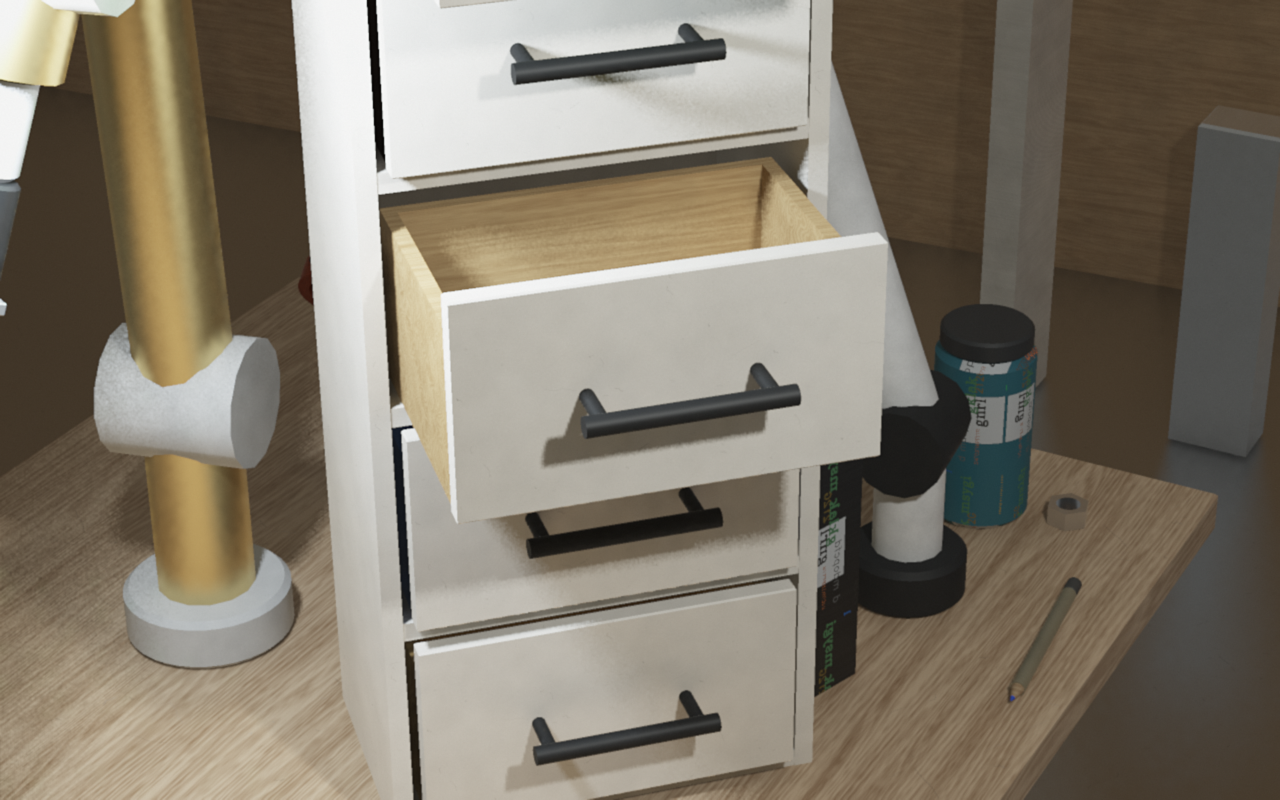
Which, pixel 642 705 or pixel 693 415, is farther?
pixel 642 705

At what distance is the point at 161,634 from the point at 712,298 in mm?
552

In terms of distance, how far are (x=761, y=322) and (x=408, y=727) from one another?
0.353 metres

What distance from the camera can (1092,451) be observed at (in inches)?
150.52

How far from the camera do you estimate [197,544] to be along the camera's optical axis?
5.550 ft

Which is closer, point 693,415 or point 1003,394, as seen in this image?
point 693,415

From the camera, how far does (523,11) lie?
4.377 feet

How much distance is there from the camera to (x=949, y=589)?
1.753 meters

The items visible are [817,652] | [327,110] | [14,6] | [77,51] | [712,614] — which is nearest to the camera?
[14,6]

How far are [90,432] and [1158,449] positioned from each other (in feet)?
7.088

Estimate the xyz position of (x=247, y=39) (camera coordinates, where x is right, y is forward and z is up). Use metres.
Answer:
(-0.690, 4.808, 0.634)

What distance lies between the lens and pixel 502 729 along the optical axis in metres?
1.529

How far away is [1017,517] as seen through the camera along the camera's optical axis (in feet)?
6.082

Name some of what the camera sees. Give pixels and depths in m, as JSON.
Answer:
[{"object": "pen", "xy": [1044, 638], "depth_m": 1.718}, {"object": "jar", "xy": [998, 412], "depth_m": 1.803}]

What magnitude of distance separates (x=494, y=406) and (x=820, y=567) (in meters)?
0.393

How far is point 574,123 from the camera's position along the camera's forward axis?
1.370 meters

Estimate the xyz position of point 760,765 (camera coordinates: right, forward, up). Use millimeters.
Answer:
(70, 1596, -213)

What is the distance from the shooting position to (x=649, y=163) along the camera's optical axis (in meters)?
1.578
